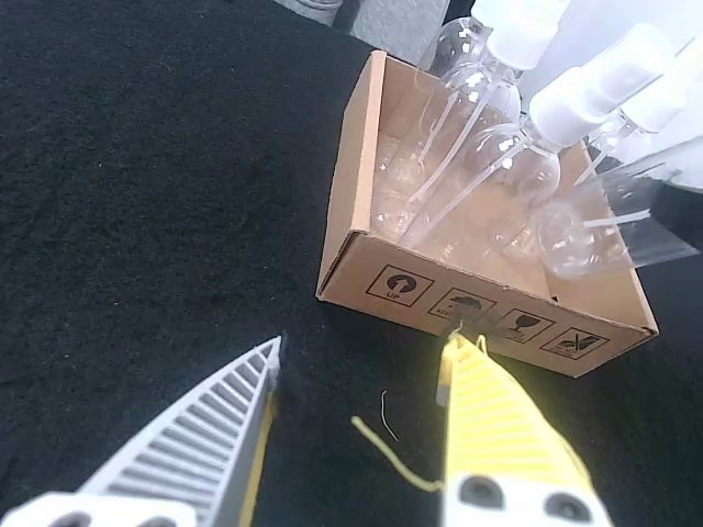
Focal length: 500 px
<question>Looking at this photo, what's the depth of the point at <343, 405>?
Options: 96 mm | 208 mm</question>
<answer>208 mm</answer>
<question>Which has the larger depth value, the point at <215, 361> or the point at <270, 216>?
Options: the point at <270, 216> | the point at <215, 361></question>
<answer>the point at <270, 216></answer>
<question>Say how far the point at <410, 235> is from the point at <215, 361>.
Options: 133 mm | 230 mm</question>
<answer>133 mm</answer>
<question>Tell me which of the point at <701, 332> and the point at <410, 235> is more distant from the lens.
Options: the point at <410, 235> | the point at <701, 332></question>
<answer>the point at <701, 332></answer>
<question>In three-dimensional space, how far apart are the point at <299, 423> and the point at <701, 332>?
Options: 94 mm | 137 mm | 294 mm | 201 mm</question>
<answer>294 mm</answer>
<question>How much distance separates the camera from the point at <299, 423>?
Options: 57 mm | 198 mm | 87 mm | 131 mm</question>
<answer>198 mm</answer>
<question>For the log: distance between the point at <441, 338> and the point at <270, 216>?
Options: 105 mm | 198 mm</question>
<answer>105 mm</answer>
<question>Give me the range from the camera to the point at <441, 338>.
Options: 247 mm | 510 mm | 120 mm</question>
<answer>247 mm</answer>
